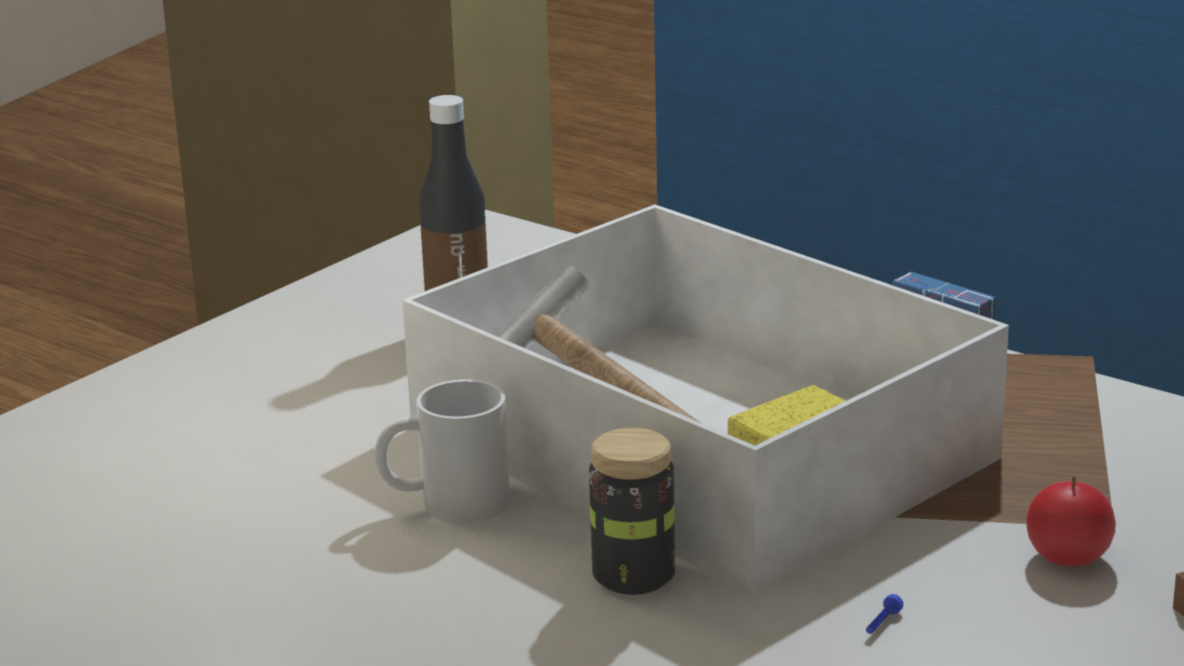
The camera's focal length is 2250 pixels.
depth to the mug located at column 456, row 451: 5.7 ft.
point column 1058, row 193 depth: 7.8 ft.
the jar located at column 632, row 511 camera depth: 5.4 ft.
